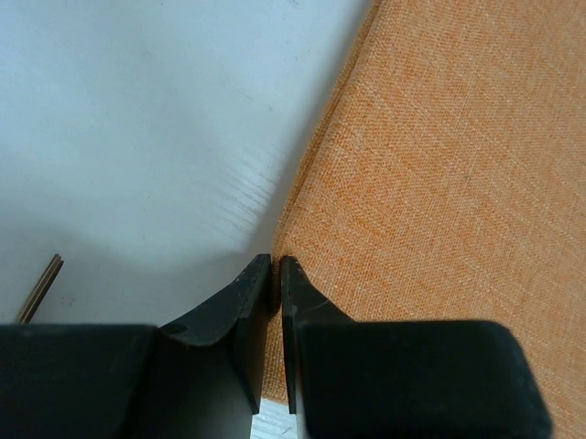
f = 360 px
Checking: how far is the spot at (51, 79) from my camera right now?

Roughly 143 millimetres from the viewpoint.

Tell me the distance between the camera and the spot at (529, 271).

218 millimetres, roughly.

Please tell me the depth of the spot at (431, 308) as seen from the camera.

186 millimetres from the camera.

